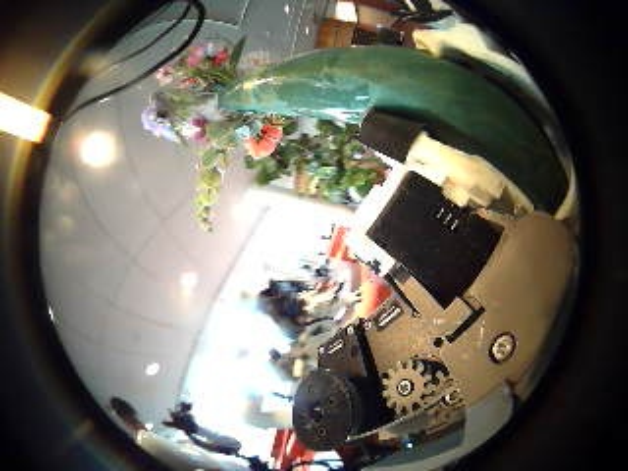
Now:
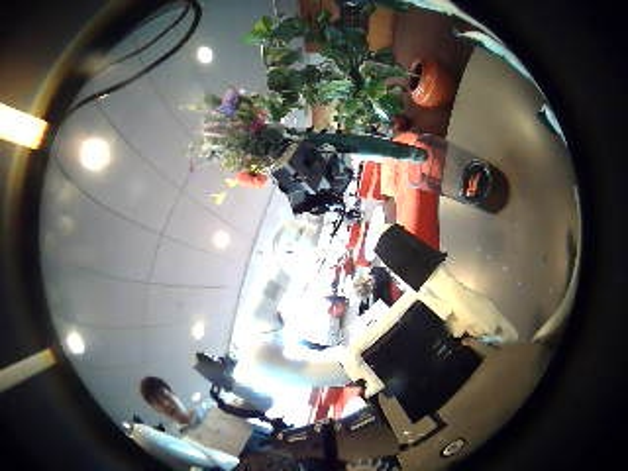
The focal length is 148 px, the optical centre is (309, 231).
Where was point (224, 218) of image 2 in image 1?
[195, 259]
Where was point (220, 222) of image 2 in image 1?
[191, 262]
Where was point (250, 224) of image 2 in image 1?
[219, 270]
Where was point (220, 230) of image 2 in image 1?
[189, 270]
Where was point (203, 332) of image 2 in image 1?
[156, 369]
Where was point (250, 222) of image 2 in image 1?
[219, 268]
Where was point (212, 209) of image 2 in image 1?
[186, 248]
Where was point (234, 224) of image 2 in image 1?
[203, 266]
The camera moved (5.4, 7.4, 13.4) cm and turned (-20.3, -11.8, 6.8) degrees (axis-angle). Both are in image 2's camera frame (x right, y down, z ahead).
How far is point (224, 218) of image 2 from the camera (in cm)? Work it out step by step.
In image 1: (195, 259)
Lens distortion: too large to triangulate
Depth: about 224.2 cm
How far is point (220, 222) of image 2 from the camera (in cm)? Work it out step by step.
In image 1: (191, 262)
Lens distortion: too large to triangulate
Depth: about 216.7 cm
